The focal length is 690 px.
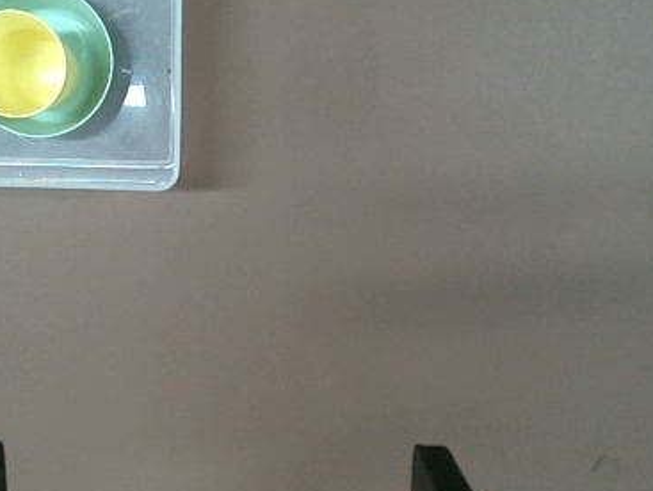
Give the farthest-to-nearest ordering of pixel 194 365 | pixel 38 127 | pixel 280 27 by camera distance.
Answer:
pixel 194 365
pixel 280 27
pixel 38 127

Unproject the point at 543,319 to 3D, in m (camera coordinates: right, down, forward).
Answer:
(0.192, 0.066, 0.640)

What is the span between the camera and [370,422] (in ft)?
2.09

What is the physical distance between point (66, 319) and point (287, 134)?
25.3 cm

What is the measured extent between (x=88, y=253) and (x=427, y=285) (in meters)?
0.30

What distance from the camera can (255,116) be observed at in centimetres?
58.2

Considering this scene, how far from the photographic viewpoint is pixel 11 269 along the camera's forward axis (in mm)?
578

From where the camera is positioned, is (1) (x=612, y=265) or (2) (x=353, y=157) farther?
(1) (x=612, y=265)

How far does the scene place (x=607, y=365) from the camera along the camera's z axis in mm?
654

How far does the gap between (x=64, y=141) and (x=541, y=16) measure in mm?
418

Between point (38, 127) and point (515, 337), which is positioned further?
point (515, 337)

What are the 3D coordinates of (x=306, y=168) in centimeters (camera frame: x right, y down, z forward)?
(-1.8, -6.7, 59.4)

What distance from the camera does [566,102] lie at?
0.61 m

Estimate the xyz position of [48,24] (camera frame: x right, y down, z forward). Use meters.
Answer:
(-0.218, -0.174, 0.517)

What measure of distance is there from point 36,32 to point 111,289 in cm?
22.3

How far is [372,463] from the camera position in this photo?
644 millimetres

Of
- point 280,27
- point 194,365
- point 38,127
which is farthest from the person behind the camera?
point 194,365

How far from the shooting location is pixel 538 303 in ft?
2.09

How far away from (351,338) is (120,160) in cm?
25.6

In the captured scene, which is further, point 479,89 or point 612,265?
point 612,265

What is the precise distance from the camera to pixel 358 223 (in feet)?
1.99

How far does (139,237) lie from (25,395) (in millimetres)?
179

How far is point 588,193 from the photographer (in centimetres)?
62.6
